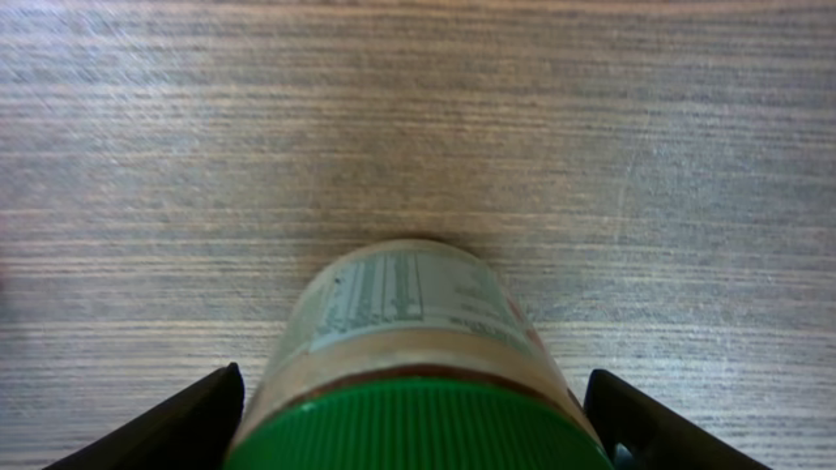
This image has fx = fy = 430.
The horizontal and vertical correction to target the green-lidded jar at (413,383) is 0.0 centimetres to the right and 2.3 centimetres up.
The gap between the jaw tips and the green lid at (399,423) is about 3.5 centimetres.
